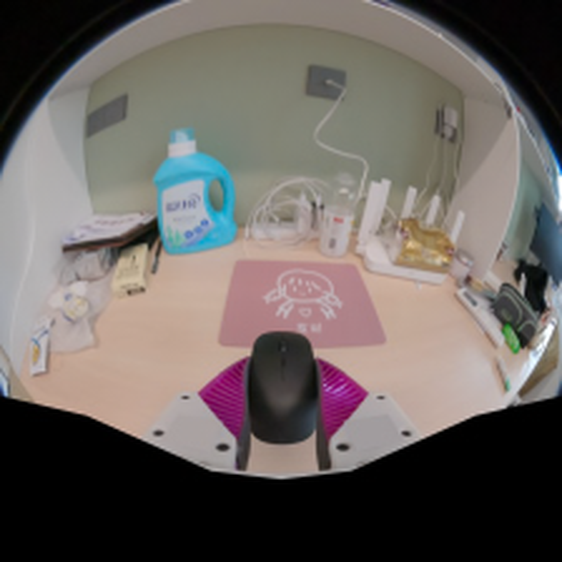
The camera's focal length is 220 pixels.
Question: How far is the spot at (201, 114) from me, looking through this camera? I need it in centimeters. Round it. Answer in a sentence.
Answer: The camera sees the spot at (201, 114) at a depth of 37 centimeters.

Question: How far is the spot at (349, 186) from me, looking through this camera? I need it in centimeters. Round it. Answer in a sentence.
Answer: The camera sees the spot at (349, 186) at a depth of 39 centimeters.

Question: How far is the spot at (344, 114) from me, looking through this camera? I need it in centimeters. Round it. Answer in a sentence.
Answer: The camera sees the spot at (344, 114) at a depth of 39 centimeters.

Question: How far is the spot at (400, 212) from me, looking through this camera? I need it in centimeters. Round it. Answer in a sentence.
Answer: The camera sees the spot at (400, 212) at a depth of 55 centimeters.

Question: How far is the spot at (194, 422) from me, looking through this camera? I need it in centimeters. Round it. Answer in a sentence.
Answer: The camera sees the spot at (194, 422) at a depth of 7 centimeters.

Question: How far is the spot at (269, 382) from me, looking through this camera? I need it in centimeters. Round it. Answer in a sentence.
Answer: The camera sees the spot at (269, 382) at a depth of 12 centimeters.

